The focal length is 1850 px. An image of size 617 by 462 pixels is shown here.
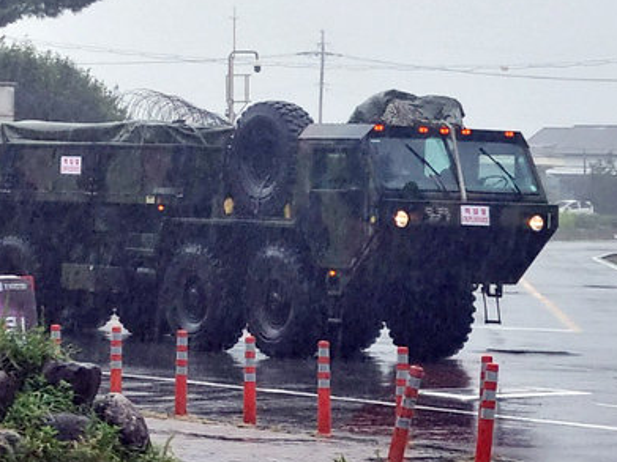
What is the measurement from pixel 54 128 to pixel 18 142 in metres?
0.57

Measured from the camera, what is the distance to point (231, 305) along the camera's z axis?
2401 centimetres

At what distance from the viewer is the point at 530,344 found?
1043 inches

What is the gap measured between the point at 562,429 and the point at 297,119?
315 inches

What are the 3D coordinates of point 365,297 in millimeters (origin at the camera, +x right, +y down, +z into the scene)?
(717, 838, 23409)

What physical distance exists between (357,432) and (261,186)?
320 inches

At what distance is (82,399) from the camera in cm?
1259

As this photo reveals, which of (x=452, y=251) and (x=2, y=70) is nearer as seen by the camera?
(x=452, y=251)

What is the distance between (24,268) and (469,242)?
7349 millimetres

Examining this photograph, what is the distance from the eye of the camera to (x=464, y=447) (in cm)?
1523

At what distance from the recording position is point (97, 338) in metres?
26.2

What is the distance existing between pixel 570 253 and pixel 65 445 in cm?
5777

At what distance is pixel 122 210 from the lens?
83.8 ft

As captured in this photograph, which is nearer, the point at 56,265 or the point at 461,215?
the point at 461,215

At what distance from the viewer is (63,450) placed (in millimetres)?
11954

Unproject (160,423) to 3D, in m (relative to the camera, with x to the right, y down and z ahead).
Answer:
(-1.24, 1.62, 15.49)

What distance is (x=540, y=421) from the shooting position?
677 inches

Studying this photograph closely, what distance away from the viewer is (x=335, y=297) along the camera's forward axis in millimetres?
22943

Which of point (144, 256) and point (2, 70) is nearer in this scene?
point (144, 256)

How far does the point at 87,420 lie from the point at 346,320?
36.9 ft

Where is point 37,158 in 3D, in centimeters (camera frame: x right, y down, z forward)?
(-395, -106, 2683)

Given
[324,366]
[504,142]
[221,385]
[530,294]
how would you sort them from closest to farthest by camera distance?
[324,366], [221,385], [504,142], [530,294]

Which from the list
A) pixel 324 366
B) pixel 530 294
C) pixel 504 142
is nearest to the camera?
pixel 324 366
